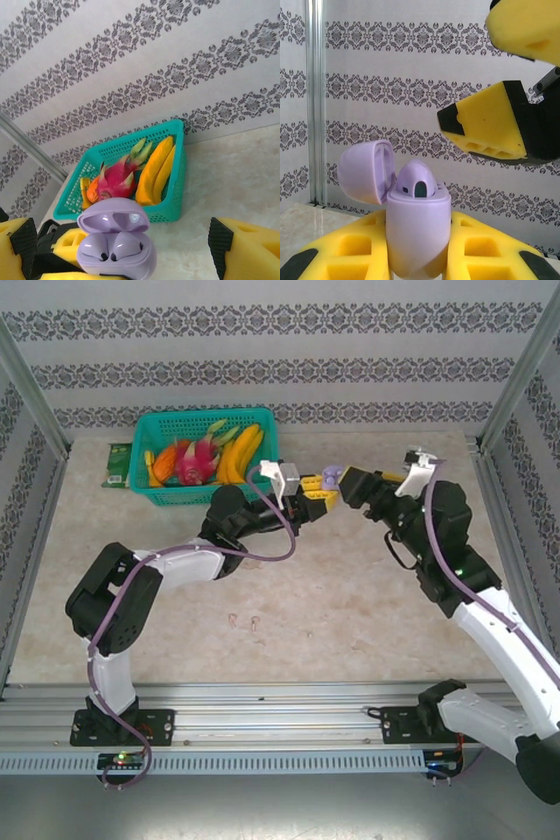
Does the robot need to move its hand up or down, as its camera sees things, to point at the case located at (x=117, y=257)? down
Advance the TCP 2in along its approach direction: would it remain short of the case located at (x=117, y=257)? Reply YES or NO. NO.
